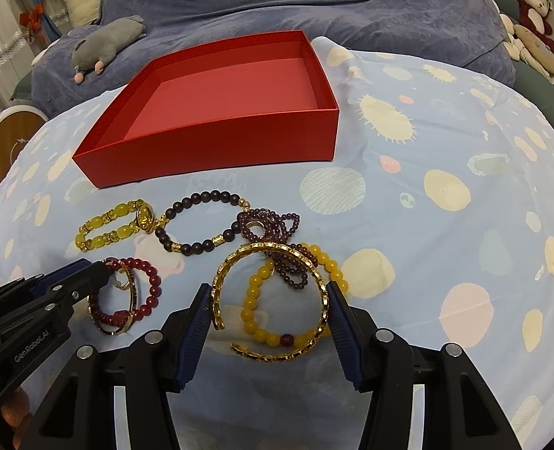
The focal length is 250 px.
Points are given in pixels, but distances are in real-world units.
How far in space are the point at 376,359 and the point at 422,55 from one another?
3.150 feet

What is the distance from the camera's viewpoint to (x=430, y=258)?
14.2 cm

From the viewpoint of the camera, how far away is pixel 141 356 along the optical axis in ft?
0.209

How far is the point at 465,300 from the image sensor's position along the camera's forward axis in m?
0.123

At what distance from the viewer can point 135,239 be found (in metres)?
0.174

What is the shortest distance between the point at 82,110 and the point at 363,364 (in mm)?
614

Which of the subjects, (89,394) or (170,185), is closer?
(89,394)

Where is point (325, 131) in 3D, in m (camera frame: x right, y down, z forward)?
(0.035, -0.067, 0.166)

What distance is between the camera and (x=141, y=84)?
0.891 ft

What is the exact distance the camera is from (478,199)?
16.0 cm

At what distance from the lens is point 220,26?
0.666 m

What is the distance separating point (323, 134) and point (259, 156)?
52mm

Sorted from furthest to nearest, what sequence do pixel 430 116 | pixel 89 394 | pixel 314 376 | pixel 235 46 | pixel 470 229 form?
pixel 235 46
pixel 430 116
pixel 470 229
pixel 314 376
pixel 89 394

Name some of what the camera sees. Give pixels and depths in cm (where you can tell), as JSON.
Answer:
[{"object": "gold bangle", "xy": [272, 303]}, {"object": "empty red box", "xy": [224, 120], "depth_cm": 15.6}]

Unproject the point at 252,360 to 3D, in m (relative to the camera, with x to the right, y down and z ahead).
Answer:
(-0.013, 0.076, 0.123)

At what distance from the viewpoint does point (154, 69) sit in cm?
30.1

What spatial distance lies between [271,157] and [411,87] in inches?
9.48

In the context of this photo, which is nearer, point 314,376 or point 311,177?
point 314,376
